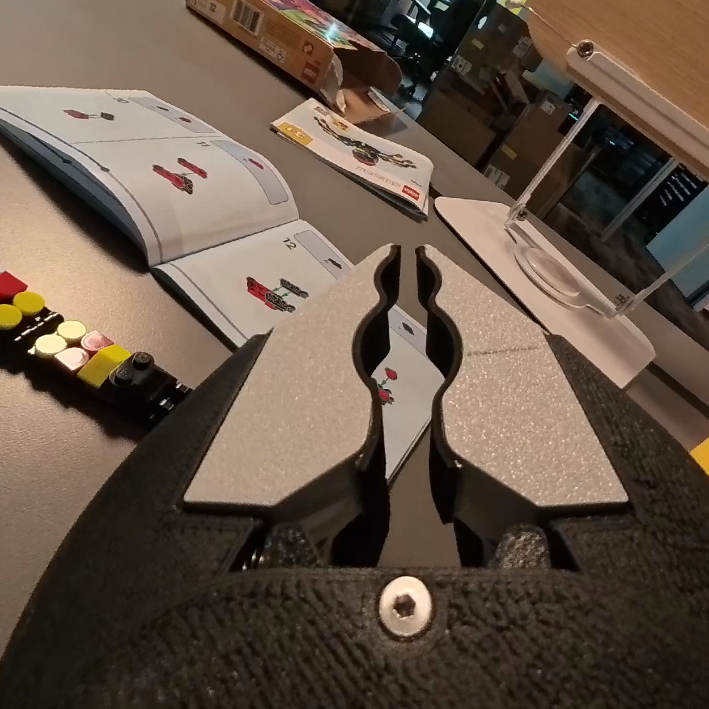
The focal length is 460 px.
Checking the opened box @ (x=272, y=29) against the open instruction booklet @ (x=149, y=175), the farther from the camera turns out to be the opened box.
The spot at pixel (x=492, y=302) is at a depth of 4.0 in.
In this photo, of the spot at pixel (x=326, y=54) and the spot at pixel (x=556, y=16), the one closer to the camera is the spot at pixel (x=556, y=16).
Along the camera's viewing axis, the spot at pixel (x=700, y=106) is 11.0 in out.
